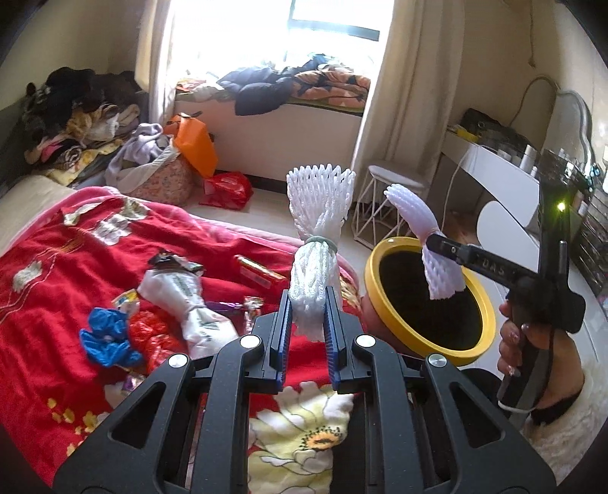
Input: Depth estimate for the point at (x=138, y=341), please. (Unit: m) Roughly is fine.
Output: 0.18
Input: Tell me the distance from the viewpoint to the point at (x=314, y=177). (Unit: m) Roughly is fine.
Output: 0.16
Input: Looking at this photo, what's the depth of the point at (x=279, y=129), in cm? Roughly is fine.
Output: 138
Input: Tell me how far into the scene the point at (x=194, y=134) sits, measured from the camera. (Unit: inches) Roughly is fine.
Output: 48
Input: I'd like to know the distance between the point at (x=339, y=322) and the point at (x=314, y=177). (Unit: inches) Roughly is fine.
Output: 4
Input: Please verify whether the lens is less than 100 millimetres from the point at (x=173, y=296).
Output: No.
